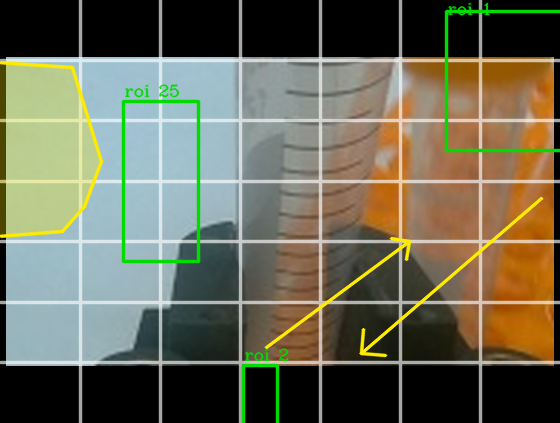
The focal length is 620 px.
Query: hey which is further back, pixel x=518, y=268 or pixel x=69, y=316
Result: pixel x=69, y=316
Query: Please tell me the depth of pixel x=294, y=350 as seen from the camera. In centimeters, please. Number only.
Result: 9.0
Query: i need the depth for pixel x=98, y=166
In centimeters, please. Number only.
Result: 30.5
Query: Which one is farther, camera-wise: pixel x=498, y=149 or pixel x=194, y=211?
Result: pixel x=194, y=211
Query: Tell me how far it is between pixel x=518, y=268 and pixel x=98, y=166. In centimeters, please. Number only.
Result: 21.0
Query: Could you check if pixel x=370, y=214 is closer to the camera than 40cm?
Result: yes
